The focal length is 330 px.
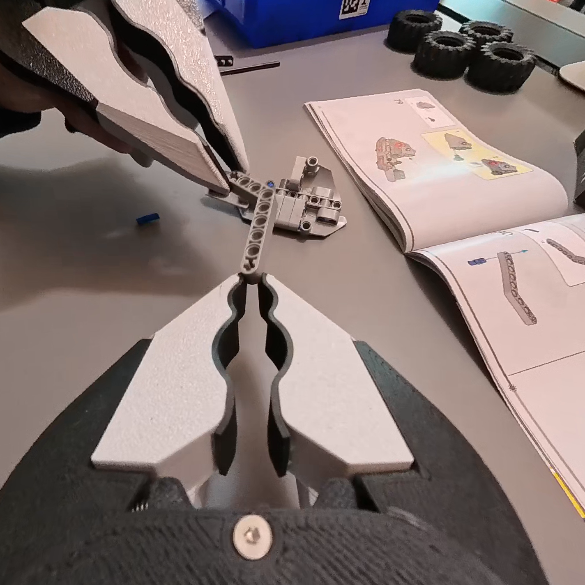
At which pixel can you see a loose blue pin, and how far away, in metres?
(147, 218), 0.223 metres

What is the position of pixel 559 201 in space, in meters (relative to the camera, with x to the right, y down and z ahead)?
(0.184, -0.062, 0.261)

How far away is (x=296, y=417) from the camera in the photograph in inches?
2.84

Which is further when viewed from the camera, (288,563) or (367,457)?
(367,457)

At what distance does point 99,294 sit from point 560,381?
0.861ft

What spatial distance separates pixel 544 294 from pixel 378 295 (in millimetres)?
91

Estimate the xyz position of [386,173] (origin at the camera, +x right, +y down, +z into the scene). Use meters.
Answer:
(0.070, -0.092, 0.274)

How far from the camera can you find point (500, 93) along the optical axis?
0.376 meters

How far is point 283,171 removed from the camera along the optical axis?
0.275 metres

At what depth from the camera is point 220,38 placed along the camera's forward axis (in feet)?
1.354

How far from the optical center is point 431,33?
0.391 metres

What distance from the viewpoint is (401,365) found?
188 millimetres

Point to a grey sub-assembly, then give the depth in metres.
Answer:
[302, 202], 0.233 metres

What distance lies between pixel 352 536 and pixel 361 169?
26.7cm

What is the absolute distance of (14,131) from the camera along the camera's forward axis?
0.217 metres

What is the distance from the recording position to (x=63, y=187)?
24.0 cm

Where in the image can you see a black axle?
(251, 65)

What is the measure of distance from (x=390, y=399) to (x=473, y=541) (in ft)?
0.095
